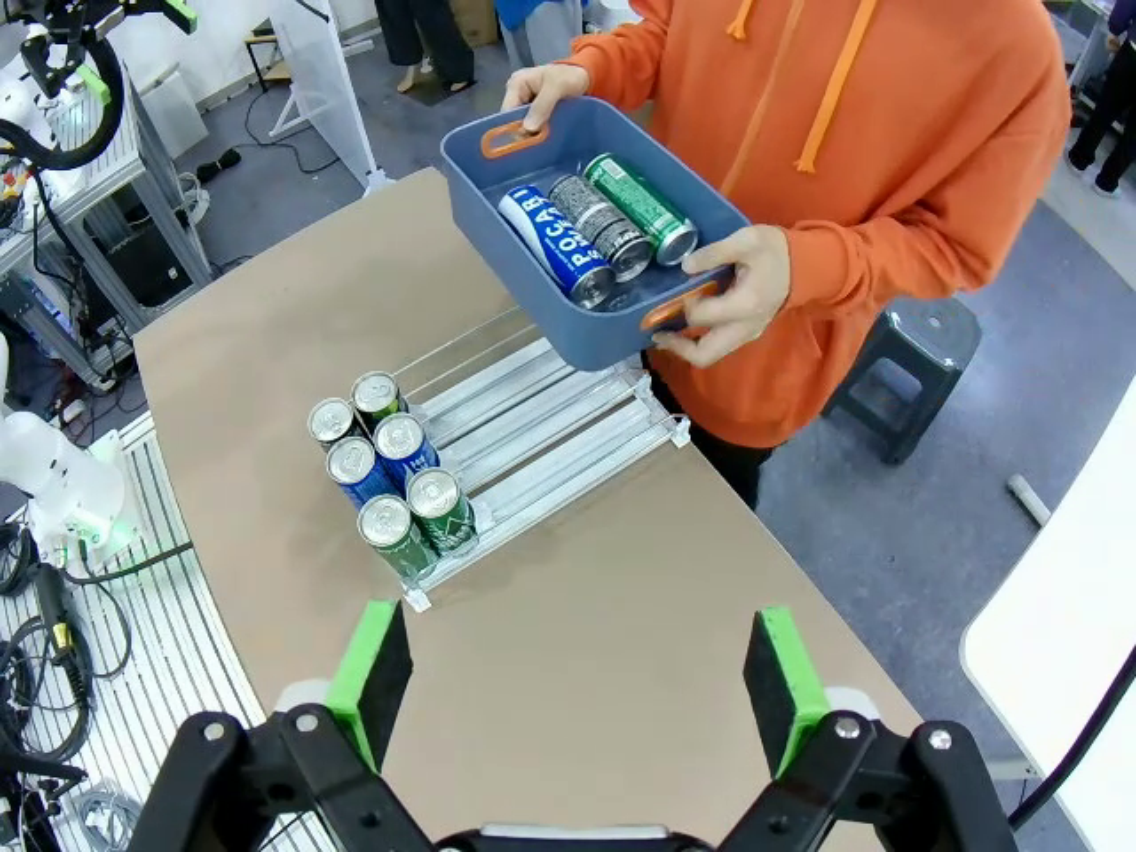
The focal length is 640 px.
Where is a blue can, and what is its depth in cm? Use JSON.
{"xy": [357, 471], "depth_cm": 60.5}
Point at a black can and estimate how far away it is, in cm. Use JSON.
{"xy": [625, 247], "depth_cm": 55.0}
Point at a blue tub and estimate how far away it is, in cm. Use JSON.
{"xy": [490, 158], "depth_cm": 60.2}
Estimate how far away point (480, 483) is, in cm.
74.4
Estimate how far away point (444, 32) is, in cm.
223.2
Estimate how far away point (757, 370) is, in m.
0.761
